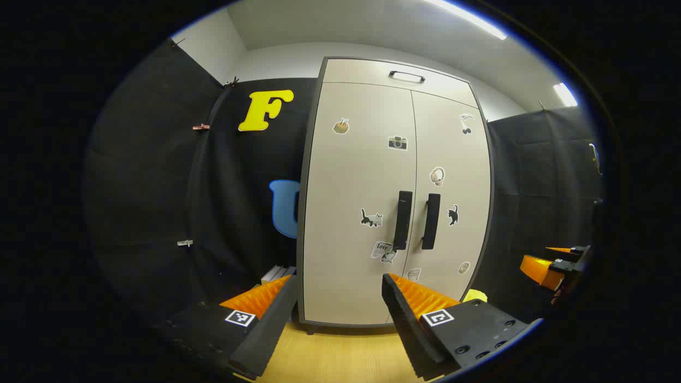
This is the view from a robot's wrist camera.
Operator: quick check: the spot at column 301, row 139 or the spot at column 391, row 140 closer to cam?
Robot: Between the spot at column 301, row 139 and the spot at column 391, row 140, the one more in the foreground is the spot at column 391, row 140.
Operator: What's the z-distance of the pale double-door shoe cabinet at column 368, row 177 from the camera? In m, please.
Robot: Looking through the camera, the pale double-door shoe cabinet at column 368, row 177 is about 0.401 m away.
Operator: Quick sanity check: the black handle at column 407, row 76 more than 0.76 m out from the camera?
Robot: Nope
